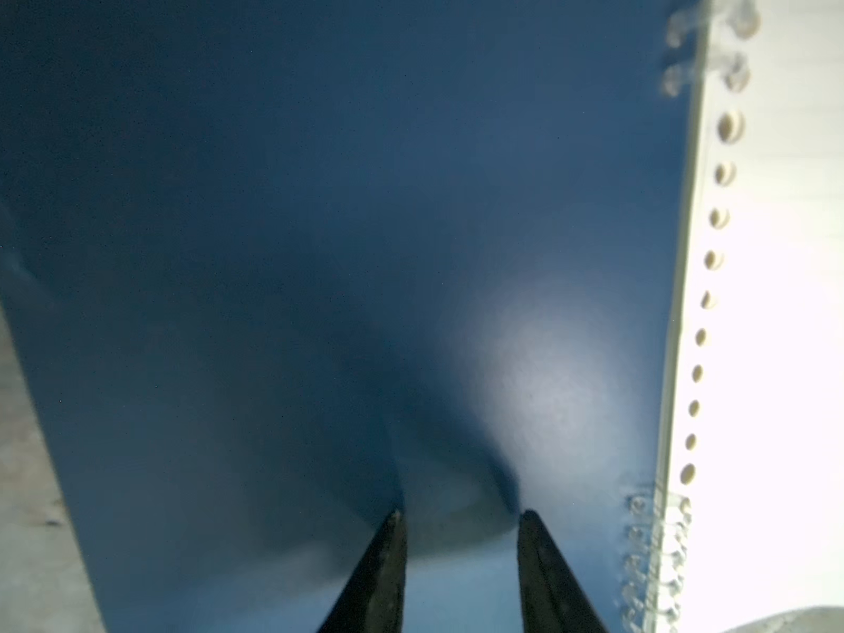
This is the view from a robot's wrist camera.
> If the cream notebook at column 813, row 506 were nudged toward the picture's centre line, which way would it travel, left or right?
left
> If a robot asked for the rightmost of the navy notebook at column 325, row 222 and the cream notebook at column 813, row 506 picked the navy notebook at column 325, row 222, did it make a mistake?
yes
